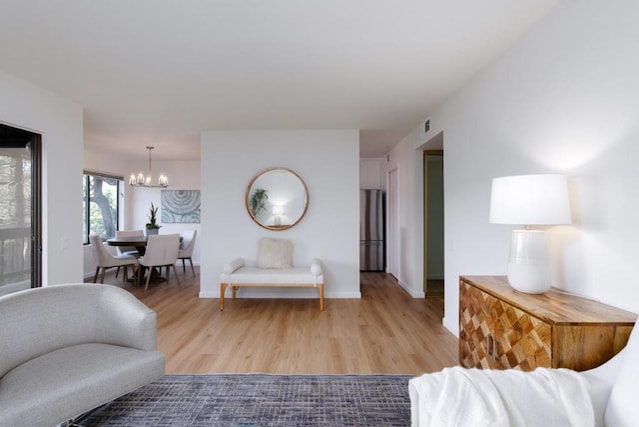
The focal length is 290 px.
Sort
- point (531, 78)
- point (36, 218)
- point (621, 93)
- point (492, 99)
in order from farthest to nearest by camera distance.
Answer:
point (36, 218) > point (492, 99) > point (531, 78) > point (621, 93)

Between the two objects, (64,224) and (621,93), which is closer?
(621,93)

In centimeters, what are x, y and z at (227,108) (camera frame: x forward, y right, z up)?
(346, -109, 123)

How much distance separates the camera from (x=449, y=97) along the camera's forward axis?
3170mm

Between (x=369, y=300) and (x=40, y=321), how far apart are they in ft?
11.7

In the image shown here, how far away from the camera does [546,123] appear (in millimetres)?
1833

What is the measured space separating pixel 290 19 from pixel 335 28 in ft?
1.02

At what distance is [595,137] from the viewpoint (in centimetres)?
150

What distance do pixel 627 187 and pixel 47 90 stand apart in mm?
4634

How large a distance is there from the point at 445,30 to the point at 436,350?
2.59m

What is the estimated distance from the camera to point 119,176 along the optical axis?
21.7ft

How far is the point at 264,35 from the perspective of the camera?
2053mm

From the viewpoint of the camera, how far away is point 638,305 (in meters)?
1.28

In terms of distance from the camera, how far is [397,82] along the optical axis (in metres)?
2.79

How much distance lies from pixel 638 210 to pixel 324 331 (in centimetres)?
260

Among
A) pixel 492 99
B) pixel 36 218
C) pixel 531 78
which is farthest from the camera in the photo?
pixel 36 218

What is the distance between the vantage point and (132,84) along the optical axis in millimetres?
2828

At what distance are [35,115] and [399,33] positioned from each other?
3.49 meters

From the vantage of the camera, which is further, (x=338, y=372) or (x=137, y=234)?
(x=137, y=234)

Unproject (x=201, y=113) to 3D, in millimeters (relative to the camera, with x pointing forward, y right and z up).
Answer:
(3641, -1461, 1233)

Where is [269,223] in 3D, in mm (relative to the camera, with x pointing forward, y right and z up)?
(4406, -754, -149)

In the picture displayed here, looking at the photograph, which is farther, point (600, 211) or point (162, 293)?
point (162, 293)

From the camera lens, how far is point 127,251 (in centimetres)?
591
